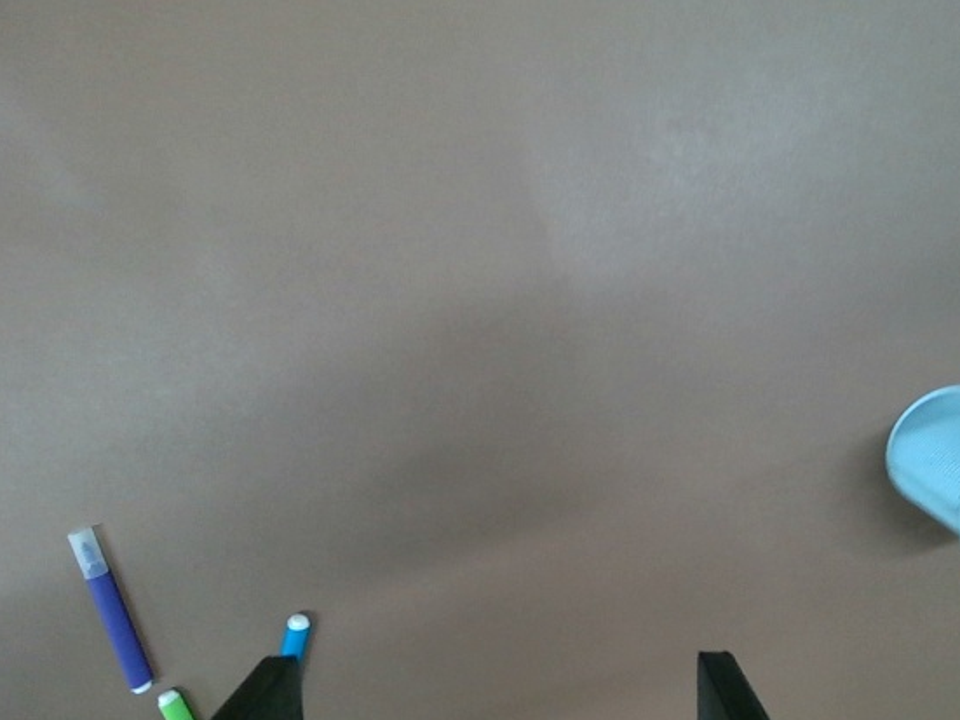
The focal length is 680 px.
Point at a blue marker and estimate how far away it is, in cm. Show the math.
Pixel: (84, 546)
Endpoints: (79, 530), (145, 691)
Apparent span = √((145 − 79)² + (691 − 530)²) = 174 px
True span ≈ 13.4 cm
Depth = focal length × true span ÷ apparent span = 680 × 13.4 ÷ 174 = 52.4 cm
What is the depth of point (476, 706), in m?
0.502
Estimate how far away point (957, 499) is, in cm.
35.1
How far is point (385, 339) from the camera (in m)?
0.436
